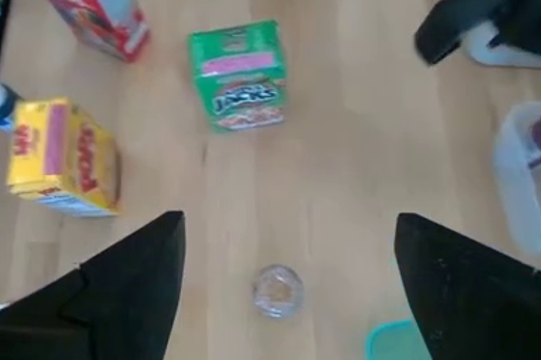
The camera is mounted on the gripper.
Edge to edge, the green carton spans 7.0 cm.
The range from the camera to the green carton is 34.1 cm.
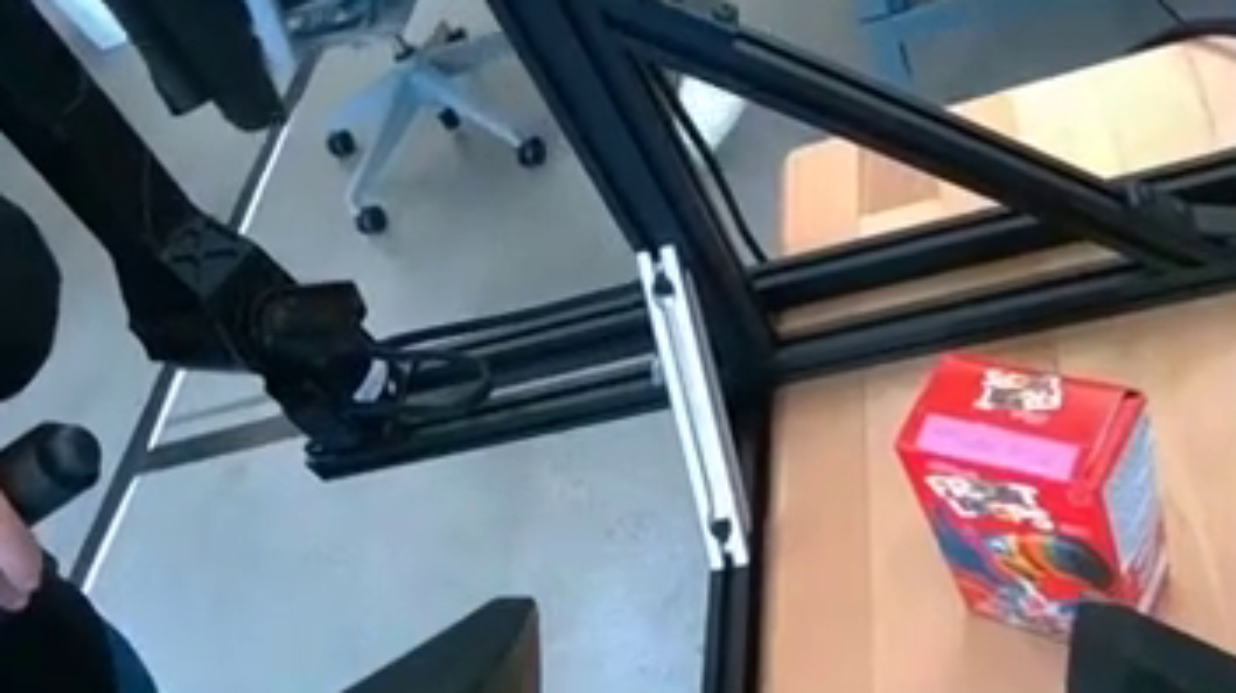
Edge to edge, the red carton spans 8.0 cm.
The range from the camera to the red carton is 36.6 cm.
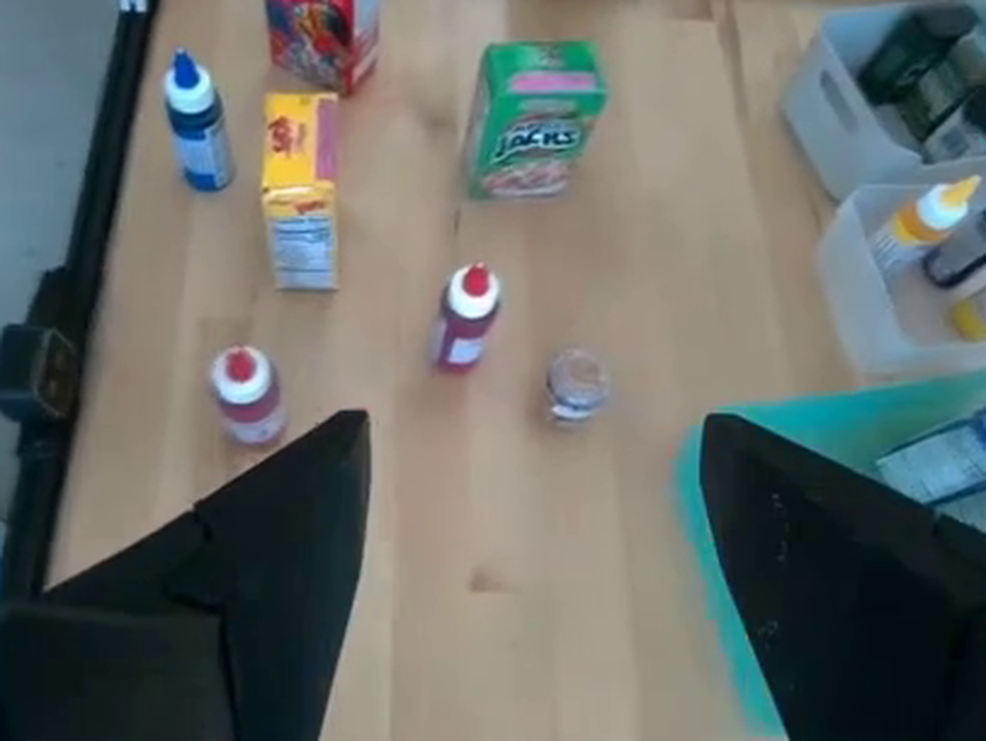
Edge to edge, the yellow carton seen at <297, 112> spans 3.7 cm.
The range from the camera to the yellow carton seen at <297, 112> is 44.3 cm.
